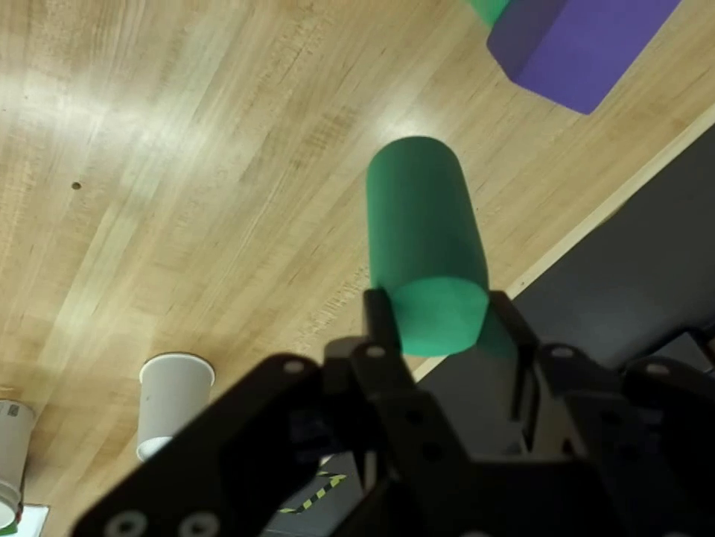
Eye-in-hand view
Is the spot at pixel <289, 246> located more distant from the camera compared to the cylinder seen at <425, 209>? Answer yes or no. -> yes
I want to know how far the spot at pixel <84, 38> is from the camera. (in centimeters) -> 34.9 centimeters
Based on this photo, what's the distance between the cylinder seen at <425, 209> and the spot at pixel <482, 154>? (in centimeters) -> 28.8 centimeters
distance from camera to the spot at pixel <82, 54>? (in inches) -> 14.0 inches
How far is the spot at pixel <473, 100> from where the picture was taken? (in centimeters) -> 41.7 centimeters
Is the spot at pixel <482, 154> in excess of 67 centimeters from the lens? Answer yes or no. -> no
